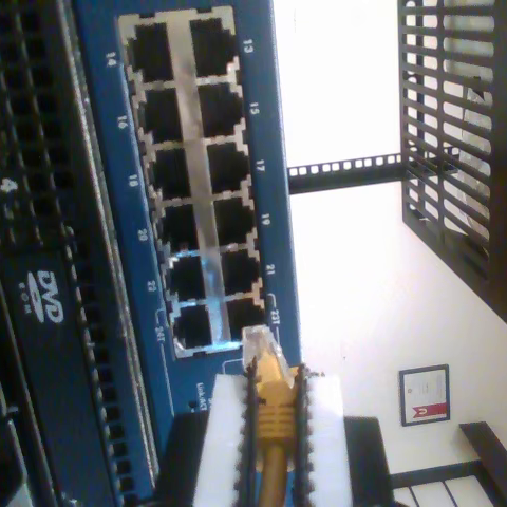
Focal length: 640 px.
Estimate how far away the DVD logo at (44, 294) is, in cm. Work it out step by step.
Real size ≈ 1.3 cm
Edges: (39, 270), (50, 321)
Apparent size = √((50 − 39)² + (321 − 270)²) = 52 px
Depth = focal length × real size / apparent size = 640 × 1.3 / 52 = 16.0 cm
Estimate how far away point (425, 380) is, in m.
4.08
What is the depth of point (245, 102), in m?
0.15
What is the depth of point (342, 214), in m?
3.21
